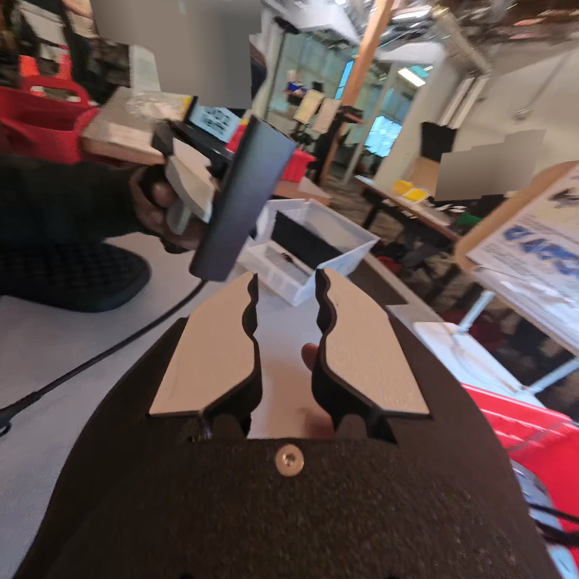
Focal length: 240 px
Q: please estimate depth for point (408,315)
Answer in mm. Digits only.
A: 548
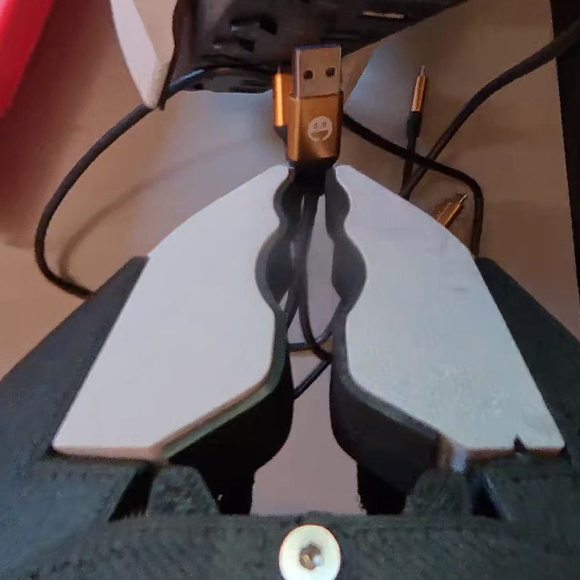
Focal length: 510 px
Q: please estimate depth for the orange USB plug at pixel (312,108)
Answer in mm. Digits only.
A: 125
